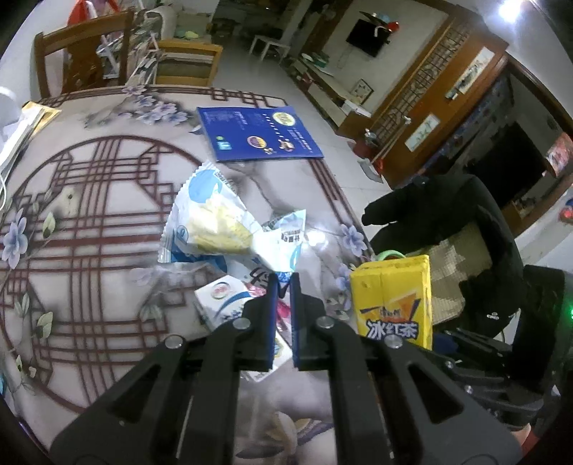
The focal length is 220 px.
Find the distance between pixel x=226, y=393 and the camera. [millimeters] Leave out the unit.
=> 44
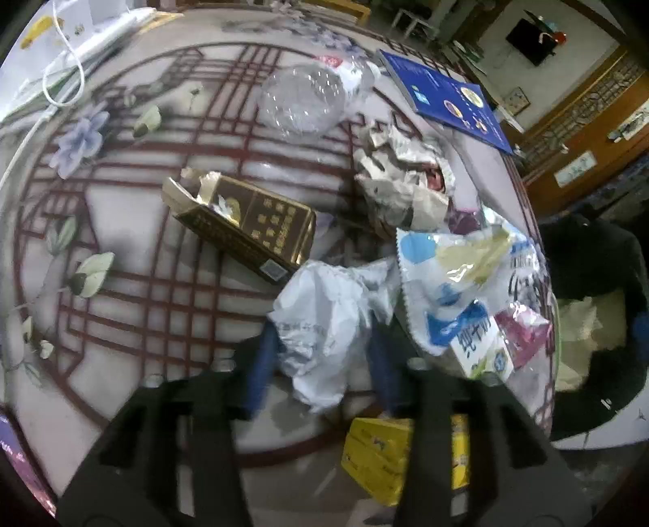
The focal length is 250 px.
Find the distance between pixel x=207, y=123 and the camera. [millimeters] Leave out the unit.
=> 171
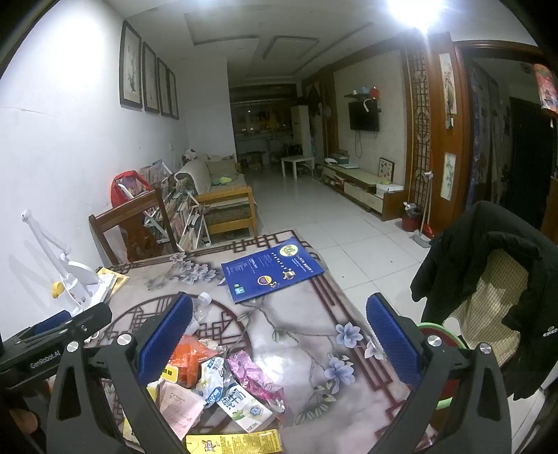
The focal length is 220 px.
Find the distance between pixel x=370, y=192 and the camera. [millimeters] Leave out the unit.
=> 2628
